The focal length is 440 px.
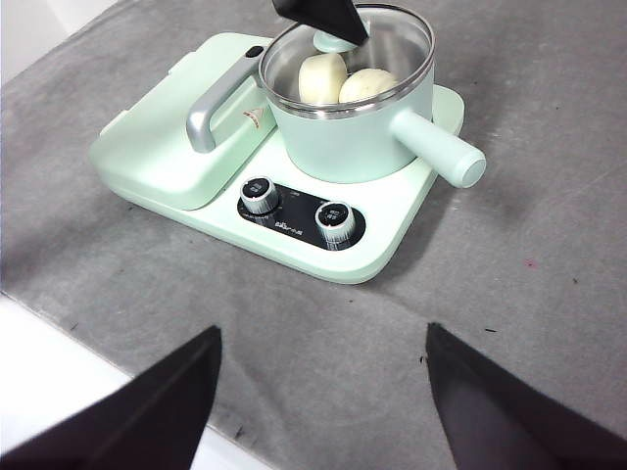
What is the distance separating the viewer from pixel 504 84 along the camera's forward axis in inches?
21.45

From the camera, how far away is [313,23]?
365mm

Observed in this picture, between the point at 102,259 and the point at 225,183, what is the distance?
0.18 meters

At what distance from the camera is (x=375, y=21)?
1.410 feet

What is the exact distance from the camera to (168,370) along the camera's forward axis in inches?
3.72

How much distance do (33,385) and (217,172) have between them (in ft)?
0.88

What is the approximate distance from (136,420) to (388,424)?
296 millimetres

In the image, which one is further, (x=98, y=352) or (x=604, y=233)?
(x=98, y=352)

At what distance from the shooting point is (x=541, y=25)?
1.974ft

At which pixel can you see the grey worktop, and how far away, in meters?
[550,294], 0.375 meters

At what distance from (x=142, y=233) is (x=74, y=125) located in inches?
11.45

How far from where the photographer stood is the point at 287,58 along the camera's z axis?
434 millimetres

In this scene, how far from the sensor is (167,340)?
0.42 meters

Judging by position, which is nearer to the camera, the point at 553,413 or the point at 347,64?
the point at 553,413

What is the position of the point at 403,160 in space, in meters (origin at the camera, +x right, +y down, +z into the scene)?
(0.076, -0.069, 0.411)

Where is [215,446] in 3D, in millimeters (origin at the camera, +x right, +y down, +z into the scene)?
(-85, 170, 354)

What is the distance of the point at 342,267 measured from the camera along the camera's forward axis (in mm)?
368

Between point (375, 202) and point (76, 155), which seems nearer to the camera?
point (375, 202)

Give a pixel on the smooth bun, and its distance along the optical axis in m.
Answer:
[321,78], 0.422 m

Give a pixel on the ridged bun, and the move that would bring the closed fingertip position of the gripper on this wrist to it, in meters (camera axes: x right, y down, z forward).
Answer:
[368,84], offset (0.042, -0.165, 0.279)
